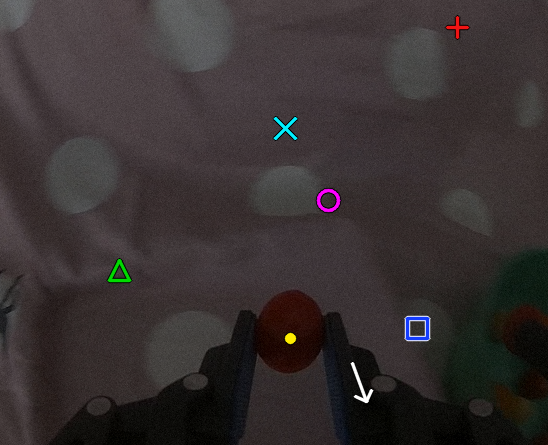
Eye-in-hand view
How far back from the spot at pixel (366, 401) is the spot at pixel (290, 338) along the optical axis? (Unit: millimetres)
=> The spot at pixel (290, 338) is farther by 33mm.
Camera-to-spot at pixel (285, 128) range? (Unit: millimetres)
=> Roughly 273mm from the viewpoint.
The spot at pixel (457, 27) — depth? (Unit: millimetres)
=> The camera is 219mm from the spot at pixel (457, 27).
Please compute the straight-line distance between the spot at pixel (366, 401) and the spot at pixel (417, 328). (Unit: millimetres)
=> Best guess: 155mm.
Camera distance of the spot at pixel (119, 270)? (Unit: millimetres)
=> It's 231mm away.
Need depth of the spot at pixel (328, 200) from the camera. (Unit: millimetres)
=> Close to 314mm.
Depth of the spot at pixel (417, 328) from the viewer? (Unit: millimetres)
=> Estimated at 204mm.
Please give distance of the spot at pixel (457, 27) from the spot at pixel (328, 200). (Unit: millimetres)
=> It comes to 216mm.
